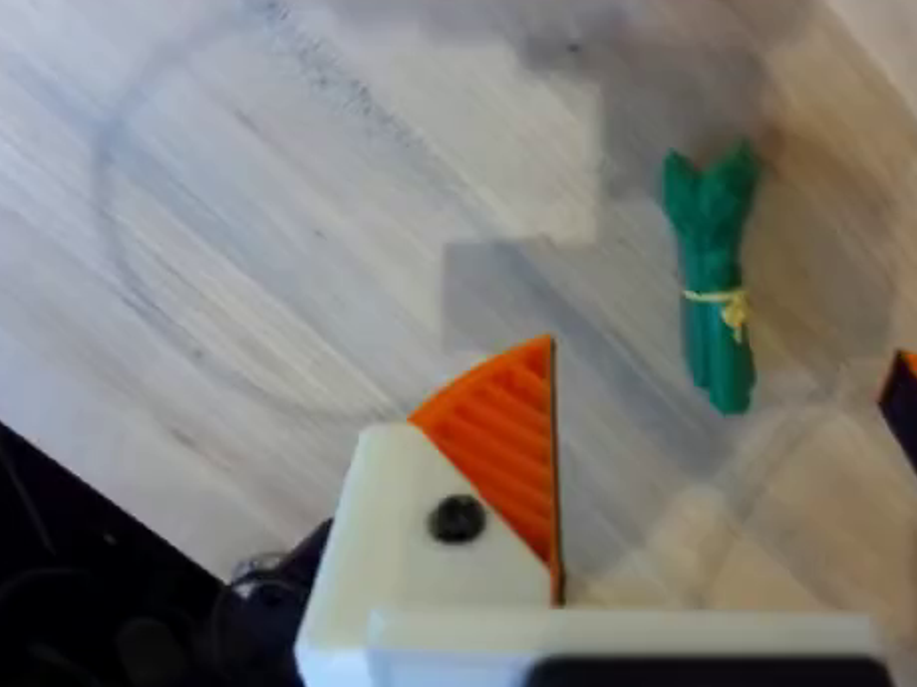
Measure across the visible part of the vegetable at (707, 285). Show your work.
Physical span ≈ 9.0 cm
Edge pixels: (705, 392), (710, 163)
Apparent span = √((710 − 705)² + (392 − 163)²) = 229 px
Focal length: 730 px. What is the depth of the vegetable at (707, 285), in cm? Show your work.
Distance from the camera = focal length × physical span ÷ apparent span = 730 × 9.0 ÷ 229 = 28.7 cm
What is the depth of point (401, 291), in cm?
29.8
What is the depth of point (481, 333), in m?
0.305
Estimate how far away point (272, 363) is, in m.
0.310
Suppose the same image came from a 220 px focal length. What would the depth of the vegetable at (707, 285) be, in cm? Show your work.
Distance from the camera = focal length × physical span ÷ apparent span = 220 × 9.0 ÷ 229 = 8.6 cm
